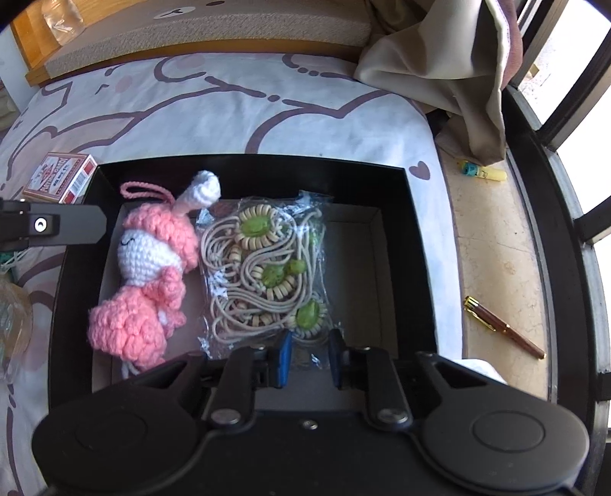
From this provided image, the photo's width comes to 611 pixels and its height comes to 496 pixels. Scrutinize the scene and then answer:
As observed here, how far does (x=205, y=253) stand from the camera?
16.7 centimetres

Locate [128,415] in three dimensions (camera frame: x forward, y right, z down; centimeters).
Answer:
(4.7, -4.2, 3.4)

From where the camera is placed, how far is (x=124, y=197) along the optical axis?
163mm

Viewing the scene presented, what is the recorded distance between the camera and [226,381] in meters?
0.07

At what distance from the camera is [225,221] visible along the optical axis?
0.17 m

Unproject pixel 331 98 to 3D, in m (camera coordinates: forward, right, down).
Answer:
(0.276, 0.021, -0.183)

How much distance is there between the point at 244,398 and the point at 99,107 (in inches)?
15.57

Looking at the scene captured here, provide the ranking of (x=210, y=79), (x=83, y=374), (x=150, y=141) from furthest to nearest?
(x=210, y=79) → (x=150, y=141) → (x=83, y=374)

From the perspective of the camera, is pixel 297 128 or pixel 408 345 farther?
pixel 297 128

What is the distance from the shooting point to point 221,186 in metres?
0.17

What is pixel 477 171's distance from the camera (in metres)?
0.32

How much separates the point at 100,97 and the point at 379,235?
0.40 m

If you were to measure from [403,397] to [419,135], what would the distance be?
0.29 m

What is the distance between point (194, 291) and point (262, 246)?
0.05 m

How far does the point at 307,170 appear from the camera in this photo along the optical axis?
0.16 m

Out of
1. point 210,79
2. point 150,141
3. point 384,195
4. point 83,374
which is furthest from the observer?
point 210,79

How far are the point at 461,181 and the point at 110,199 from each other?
14.93 inches

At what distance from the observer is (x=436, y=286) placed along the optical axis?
0.22 metres

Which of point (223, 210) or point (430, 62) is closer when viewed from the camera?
point (223, 210)

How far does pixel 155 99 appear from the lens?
0.25 m

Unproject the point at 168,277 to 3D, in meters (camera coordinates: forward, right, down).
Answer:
(0.140, -0.078, 0.008)

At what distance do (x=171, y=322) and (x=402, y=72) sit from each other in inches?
13.63

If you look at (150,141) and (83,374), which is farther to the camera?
(150,141)
